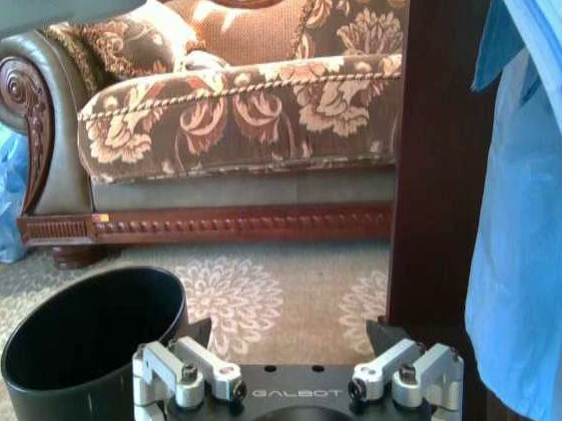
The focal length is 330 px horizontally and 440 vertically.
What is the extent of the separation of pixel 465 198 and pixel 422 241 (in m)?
0.095

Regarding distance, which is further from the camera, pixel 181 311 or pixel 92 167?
pixel 92 167

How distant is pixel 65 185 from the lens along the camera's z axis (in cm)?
101.7

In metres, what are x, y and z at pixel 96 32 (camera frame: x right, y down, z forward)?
(-0.585, -0.423, 1.011)

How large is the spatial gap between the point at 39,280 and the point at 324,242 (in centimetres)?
98.4

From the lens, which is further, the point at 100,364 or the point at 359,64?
the point at 359,64

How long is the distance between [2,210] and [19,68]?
0.439 meters

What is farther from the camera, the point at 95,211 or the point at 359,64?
the point at 95,211

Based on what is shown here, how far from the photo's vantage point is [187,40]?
152.3 centimetres

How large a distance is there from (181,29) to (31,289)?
99.3 cm

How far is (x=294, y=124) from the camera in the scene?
34.60 inches

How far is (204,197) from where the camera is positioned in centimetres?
101.5

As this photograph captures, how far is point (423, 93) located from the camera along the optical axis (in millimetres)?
577

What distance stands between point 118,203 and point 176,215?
0.193 metres

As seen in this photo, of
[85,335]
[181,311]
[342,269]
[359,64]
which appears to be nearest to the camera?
[181,311]

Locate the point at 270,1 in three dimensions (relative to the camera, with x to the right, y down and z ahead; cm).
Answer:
(-6.0, -82.8, 173.1)

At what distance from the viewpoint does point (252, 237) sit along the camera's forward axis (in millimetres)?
1032

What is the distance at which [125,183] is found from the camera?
3.116ft

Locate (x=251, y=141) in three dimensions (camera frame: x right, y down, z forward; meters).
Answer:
(-0.083, -0.141, 0.888)

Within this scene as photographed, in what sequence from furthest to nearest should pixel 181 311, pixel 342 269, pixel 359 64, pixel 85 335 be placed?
1. pixel 342 269
2. pixel 359 64
3. pixel 85 335
4. pixel 181 311

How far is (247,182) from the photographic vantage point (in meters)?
0.990

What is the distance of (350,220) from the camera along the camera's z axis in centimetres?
100.6

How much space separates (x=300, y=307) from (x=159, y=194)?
51.5 cm
